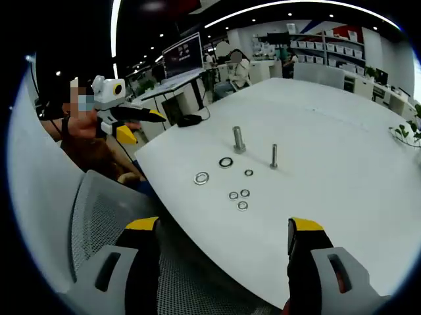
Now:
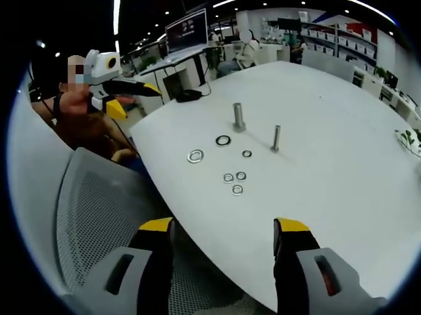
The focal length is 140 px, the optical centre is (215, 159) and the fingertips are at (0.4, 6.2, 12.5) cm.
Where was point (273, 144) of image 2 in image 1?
[272, 161]
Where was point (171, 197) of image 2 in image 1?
[181, 216]
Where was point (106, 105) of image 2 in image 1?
[116, 130]
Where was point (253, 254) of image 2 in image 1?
[265, 262]
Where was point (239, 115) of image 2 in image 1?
[238, 137]
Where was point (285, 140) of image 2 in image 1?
[283, 156]
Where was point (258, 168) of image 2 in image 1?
[260, 185]
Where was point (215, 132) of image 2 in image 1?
[217, 154]
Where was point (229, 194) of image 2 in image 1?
[235, 211]
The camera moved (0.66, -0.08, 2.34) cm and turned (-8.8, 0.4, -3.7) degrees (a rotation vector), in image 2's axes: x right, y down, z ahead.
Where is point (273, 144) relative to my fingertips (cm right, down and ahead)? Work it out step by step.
In image 1: (272, 161)
Lens distortion: small
With the camera's turn undone = (272, 161) rotated by (8.8, -0.4, 3.7) degrees = (272, 143)
Parallax in x = 272 - 273 = -1 px, too small to triangulate
Depth by eye ≈ 25.1 cm
Right of the camera ≈ 11.3 cm
Down from the camera ≈ -3.0 cm
From the fingertips = (right, down, depth) - fingertips = (11.3, -3.0, 25.1) - (0.4, 6.2, 12.5) = (10.9, -9.2, 12.6) cm
Would closing now pinch that exact spot? no
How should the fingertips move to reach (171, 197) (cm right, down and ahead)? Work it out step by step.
In image 1: (181, 216)
Lens distortion: small
With the camera's turn undone = (181, 216) rotated by (8.8, -0.4, 3.7) degrees = (179, 190)
Parallax in x = 179 - 171 = 8 px, too small to triangulate
Depth by eye ≈ 24.1 cm
Right of the camera ≈ -8.1 cm
Down from the camera ≈ 7.0 cm
From the fingertips = (right, down, depth) - fingertips = (-8.1, 7.0, 24.1) - (0.4, 6.2, 12.5) = (-8.5, 0.8, 11.6) cm
Would closing now pinch that exact spot? no
